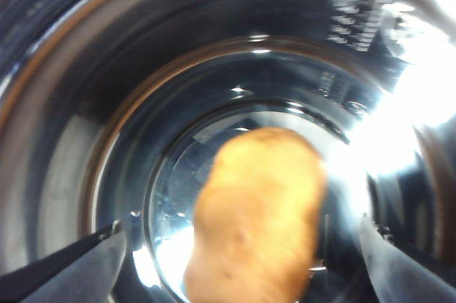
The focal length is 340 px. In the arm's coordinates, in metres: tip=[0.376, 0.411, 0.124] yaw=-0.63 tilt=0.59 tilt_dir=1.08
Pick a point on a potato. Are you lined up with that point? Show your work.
Potato: pixel (254, 227)
Where the gripper would land: (245, 231)
Error right in the image ≈ 0.004 m
Error up in the image ≈ 0.002 m
Image right, in the arm's axes = (cos(yaw), sin(yaw)) = (cos(-0.63), sin(-0.63)) = (0.808, -0.589)
Image up, in the arm's axes = (-sin(yaw), cos(yaw)) = (0.589, 0.808)
Move = error right × image right + error up × image up = 0.004 × (0.808, -0.589) + 0.002 × (0.589, 0.808) = (0.004, -0.001) m
Goal = tip + move = (0.376, 0.411) + (0.004, -0.001) = (0.380, 0.410) m
Distance to move = √(0.004² + (-0.001)²) = 0.004 m
Lined up (within 0.02 m)? 0.004 < 0.02, so yes
